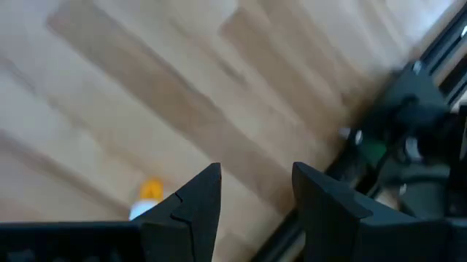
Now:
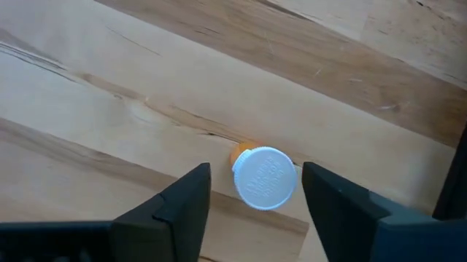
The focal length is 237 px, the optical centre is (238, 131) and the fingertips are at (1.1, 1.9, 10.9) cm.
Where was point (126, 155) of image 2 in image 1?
[75, 166]
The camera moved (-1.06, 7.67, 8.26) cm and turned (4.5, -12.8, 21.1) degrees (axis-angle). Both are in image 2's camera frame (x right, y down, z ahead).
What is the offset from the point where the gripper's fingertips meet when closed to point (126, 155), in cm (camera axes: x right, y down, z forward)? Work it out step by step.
Same point in image 1: (75, 166)
Lens distortion: small
Without the rotation = (75, 166) rotated by (-4.5, 12.8, -21.1) degrees = (164, 223)
Shift in y = 223 − 155 = 68 px
Pixels from centre = 223 − 131 = 92 px
Depth = (focal length × move down − pixels from centre × move ahead) ÷ shift = (237 × 7.67 − 92 × 8.26) ÷ 68 = (1817.79 − 759.92) ÷ 68 = 1057.87 ÷ 68 = 15.6 cm
Right of the camera = (x − centre x) × depth ÷ focal length = (126 − 238) × 15.6 ÷ 237 = -7.4 cm
Down from the camera = (y − centre y) × depth ÷ focal length = (155 − 131) × 15.6 ÷ 237 = 1.6 cm
Offset = (right, down, depth) − fingertips = (-7.4, 1.6, 15.6) − (1.1, 1.9, 10.9) = (-8.5, -0.3, 4.7) cm
Would closing now pinch that exact spot? no
